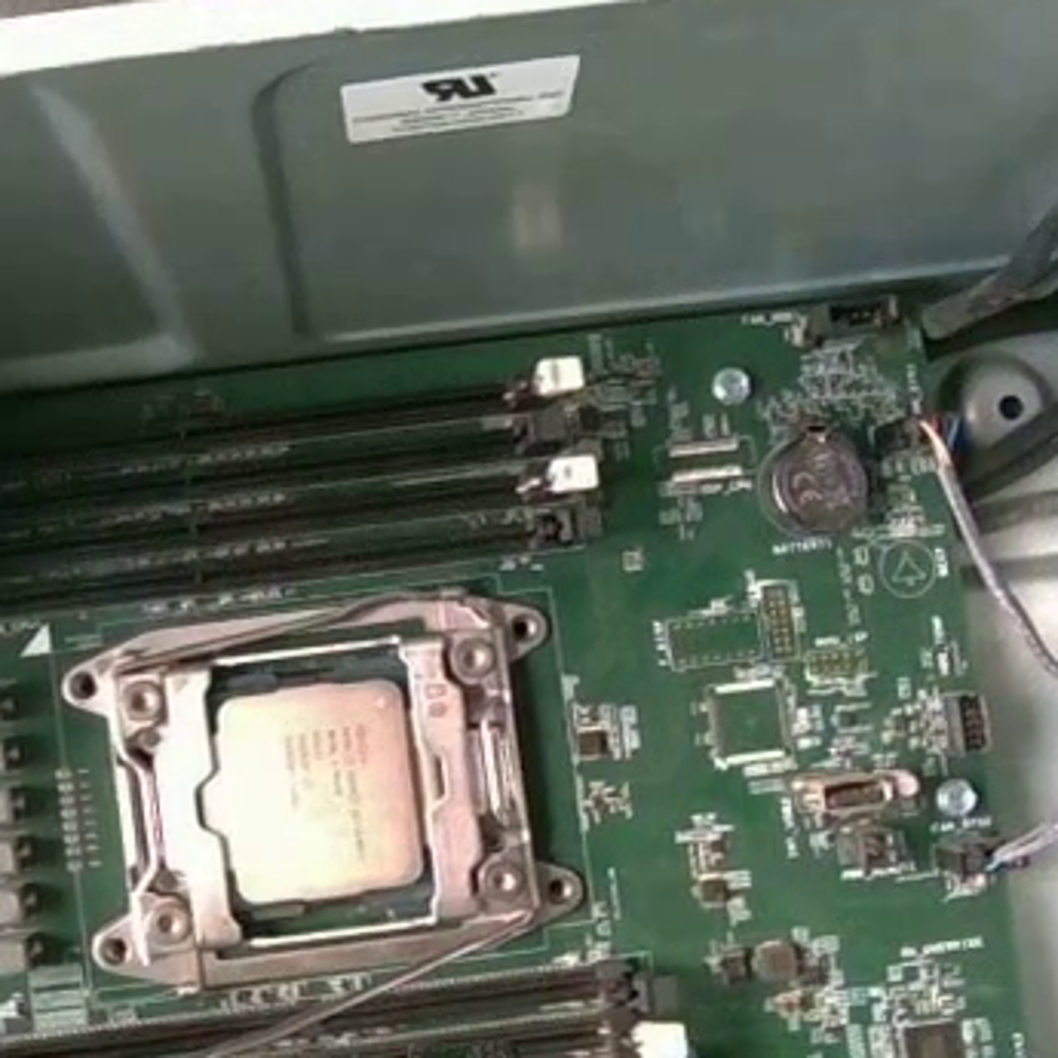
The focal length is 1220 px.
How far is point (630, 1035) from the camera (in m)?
0.242
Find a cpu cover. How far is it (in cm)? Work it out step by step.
Position in the image: (461, 844)
Edges: (120, 815), (519, 768)
Apparent size = √((519 − 120)² + (815 − 768)²) = 402 px
Real size ≈ 8.3 cm
Distance = focal length × real size ÷ apparent size = 1220 × 8.3 ÷ 402 = 25.2 cm
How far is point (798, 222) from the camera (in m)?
0.223
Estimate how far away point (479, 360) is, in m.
0.262
